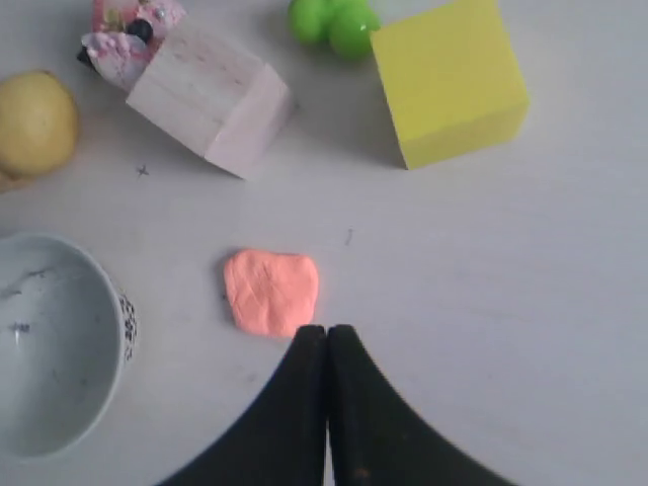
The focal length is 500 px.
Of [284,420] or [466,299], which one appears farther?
[466,299]

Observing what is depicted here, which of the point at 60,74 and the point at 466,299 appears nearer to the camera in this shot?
the point at 466,299

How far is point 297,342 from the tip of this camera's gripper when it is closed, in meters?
0.019

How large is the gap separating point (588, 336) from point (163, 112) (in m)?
0.256

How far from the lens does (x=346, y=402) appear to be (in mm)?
82

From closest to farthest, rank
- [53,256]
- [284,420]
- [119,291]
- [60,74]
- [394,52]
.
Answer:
[284,420] → [394,52] → [119,291] → [53,256] → [60,74]

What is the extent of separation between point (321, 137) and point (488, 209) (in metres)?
0.111

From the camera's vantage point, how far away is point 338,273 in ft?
0.988

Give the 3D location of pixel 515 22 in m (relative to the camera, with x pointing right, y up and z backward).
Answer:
(0.114, 0.118, -0.298)

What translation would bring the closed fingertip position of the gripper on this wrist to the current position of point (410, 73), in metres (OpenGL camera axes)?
(0.041, 0.107, -0.125)

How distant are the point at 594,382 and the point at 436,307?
86 millimetres

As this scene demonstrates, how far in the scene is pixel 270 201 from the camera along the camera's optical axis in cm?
31.9

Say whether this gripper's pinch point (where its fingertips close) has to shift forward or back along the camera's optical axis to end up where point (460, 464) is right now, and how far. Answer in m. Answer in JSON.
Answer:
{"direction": "back", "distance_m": 0.055}

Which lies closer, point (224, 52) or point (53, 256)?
point (224, 52)

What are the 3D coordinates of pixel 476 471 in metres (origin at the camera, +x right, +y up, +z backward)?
(0.019, -0.031, -0.063)

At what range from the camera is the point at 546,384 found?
0.264m

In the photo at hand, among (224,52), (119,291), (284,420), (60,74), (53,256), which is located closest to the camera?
(284,420)

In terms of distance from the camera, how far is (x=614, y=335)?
260 millimetres

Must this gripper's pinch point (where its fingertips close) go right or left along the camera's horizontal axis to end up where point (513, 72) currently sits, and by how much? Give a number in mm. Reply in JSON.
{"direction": "right", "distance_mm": 87}

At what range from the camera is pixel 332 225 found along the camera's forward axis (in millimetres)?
307

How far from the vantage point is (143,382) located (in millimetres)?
325

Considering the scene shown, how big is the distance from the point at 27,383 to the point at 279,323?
175 millimetres

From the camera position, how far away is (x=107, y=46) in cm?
31.0

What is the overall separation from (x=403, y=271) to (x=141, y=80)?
0.185 m

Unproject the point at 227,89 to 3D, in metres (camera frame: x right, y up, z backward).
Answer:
(-0.051, 0.071, -0.267)

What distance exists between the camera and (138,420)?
1.059 ft

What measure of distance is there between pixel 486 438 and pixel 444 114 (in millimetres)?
172
